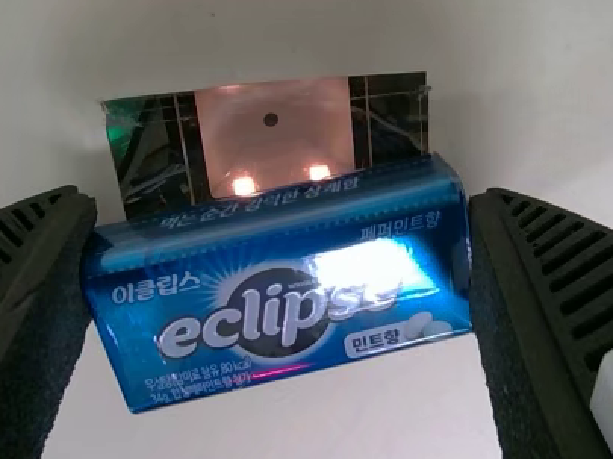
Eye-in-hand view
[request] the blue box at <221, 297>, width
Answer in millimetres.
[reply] roughly 37 millimetres
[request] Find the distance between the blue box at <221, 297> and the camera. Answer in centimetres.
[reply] It's about 11.4 centimetres away.
